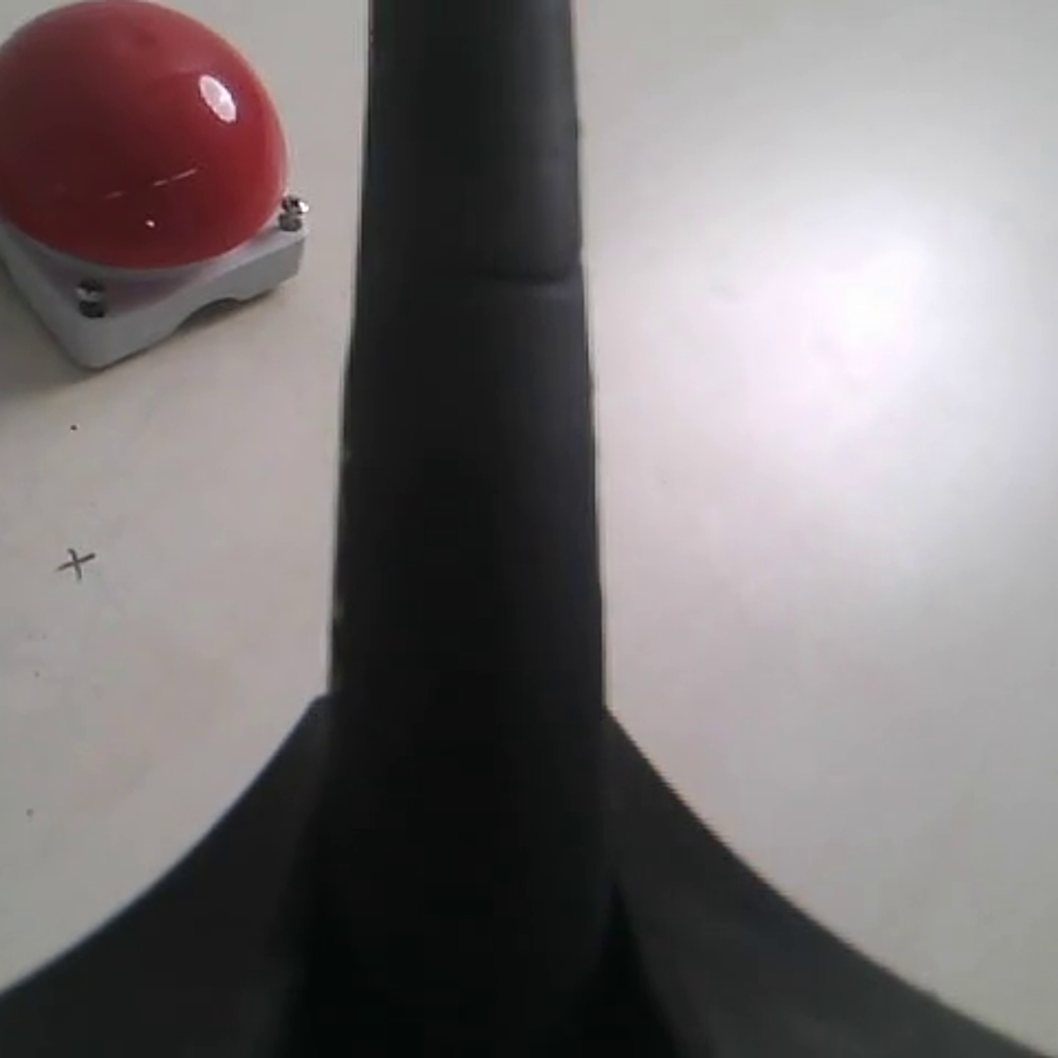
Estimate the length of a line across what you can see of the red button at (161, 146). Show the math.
Physical size: about 9.3 cm
Edges: (7, 271), (254, 72)
Apparent size = sqrt((254 - 7)^2 + (271 - 72)^2) = 317 px
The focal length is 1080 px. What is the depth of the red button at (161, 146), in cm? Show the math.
Distance = focal length * physical size / apparent size = 1080 * 9.3 / 317 = 31.7 cm
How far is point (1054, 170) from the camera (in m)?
0.56
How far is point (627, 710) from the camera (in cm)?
32.9
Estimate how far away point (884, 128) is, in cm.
52.9
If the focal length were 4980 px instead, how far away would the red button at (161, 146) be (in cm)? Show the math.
Distance = focal length * physical size / apparent size = 4980 * 9.3 / 317 = 146.1 cm
